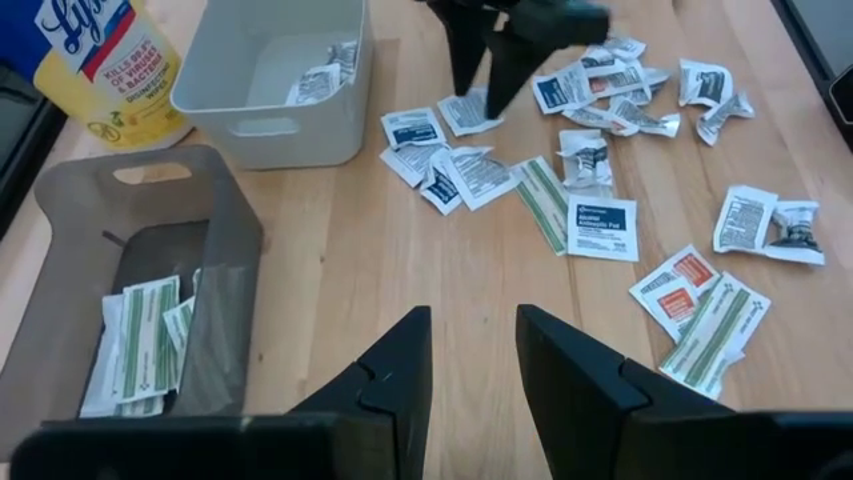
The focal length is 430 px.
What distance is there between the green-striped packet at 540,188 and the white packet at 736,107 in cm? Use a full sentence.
As the crow flies, the green-striped packet at 540,188 to the white packet at 736,107 is 18.4 centimeters.
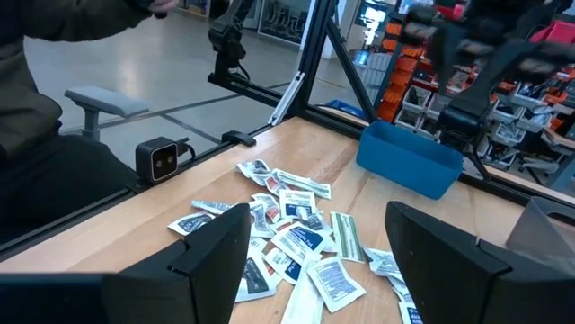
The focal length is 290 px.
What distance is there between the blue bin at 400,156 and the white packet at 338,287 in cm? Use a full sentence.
As the crow flies, the blue bin at 400,156 to the white packet at 338,287 is 30.5 centimeters.
